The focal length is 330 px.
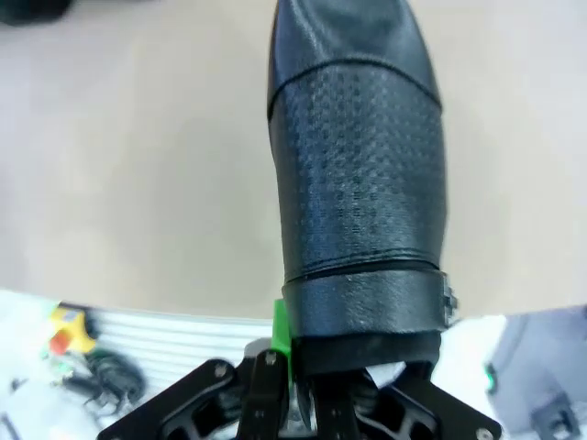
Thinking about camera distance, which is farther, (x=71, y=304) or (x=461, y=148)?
(x=71, y=304)

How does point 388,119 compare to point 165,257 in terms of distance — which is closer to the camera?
point 388,119

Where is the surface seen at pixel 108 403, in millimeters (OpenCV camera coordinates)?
(-421, 401, 598)

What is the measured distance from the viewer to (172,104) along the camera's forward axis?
245 mm

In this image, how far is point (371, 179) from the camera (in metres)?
0.096

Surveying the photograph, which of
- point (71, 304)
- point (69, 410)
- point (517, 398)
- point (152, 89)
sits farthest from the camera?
point (517, 398)

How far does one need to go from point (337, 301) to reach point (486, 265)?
0.268 metres

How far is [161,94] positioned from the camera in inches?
9.52

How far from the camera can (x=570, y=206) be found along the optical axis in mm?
259

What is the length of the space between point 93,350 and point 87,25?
2.000 feet

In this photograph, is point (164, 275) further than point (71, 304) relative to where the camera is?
No

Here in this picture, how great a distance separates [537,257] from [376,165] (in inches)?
12.02

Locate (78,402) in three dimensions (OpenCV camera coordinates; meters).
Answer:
(-0.554, 0.452, 0.641)

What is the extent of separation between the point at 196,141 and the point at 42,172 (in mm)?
185

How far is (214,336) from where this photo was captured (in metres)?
0.531

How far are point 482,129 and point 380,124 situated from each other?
0.200 meters

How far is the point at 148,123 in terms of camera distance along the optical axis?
0.252 metres

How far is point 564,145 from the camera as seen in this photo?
9.24 inches

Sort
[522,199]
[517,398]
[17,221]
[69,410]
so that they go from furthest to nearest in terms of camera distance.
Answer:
[517,398]
[69,410]
[17,221]
[522,199]

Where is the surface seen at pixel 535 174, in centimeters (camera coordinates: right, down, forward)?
(22.5, -4.9, 25.0)

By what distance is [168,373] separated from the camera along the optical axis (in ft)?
1.930

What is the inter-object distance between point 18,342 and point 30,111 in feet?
1.603

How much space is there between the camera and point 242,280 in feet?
1.028
